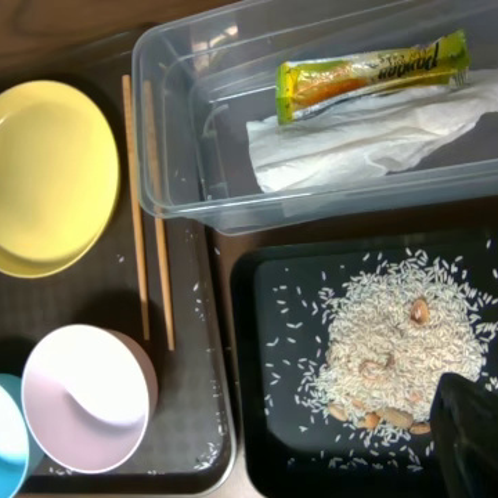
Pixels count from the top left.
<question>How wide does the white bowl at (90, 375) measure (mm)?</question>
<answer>roughly 108 mm</answer>
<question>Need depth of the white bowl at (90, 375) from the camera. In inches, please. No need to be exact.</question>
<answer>Estimated at 15 in.</answer>
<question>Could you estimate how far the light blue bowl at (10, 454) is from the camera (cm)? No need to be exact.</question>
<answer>Around 44 cm.</answer>
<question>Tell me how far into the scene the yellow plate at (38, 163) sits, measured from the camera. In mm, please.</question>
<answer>Its depth is about 440 mm.</answer>
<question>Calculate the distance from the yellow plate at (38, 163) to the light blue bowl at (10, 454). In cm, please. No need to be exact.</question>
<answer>29 cm</answer>
